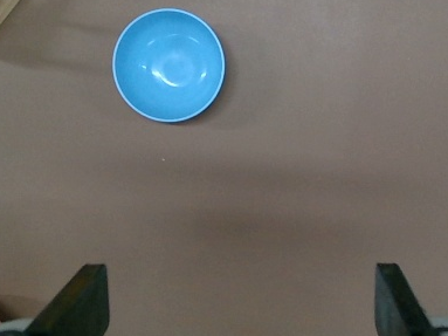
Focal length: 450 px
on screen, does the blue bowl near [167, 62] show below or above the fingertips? above
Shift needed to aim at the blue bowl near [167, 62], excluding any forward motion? left 123mm; up 76mm
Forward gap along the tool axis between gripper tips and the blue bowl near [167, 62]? roughly 421mm
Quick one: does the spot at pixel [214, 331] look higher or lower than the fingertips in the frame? lower
